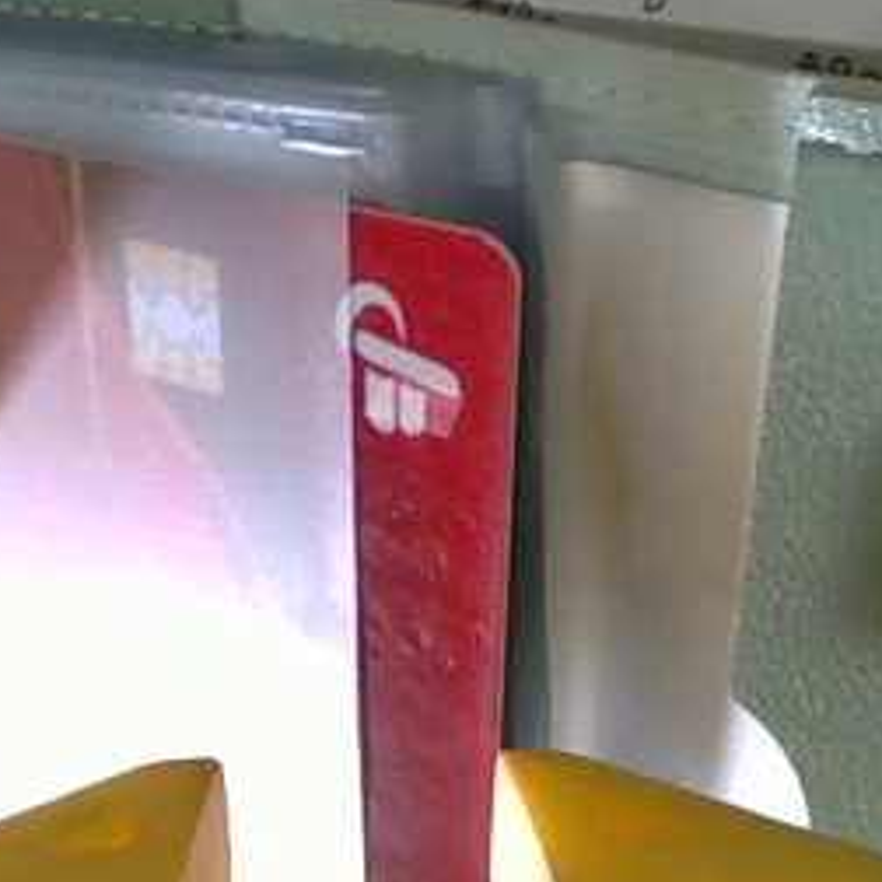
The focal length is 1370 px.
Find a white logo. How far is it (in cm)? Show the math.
Position in the image: (411, 397)
Endpoints: (339, 306), (439, 432)
Apparent span = sqrt((439 - 339)^2 + (432 - 306)^2) = 161 px
True span ≈ 1.0 cm
Distance = focal length * true span / apparent span = 1370 * 1.0 / 161 = 8.5 cm
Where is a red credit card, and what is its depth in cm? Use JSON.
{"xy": [432, 316], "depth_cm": 8.6}
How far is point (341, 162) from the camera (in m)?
0.09
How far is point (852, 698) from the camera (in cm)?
8.8
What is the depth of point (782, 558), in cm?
8.8
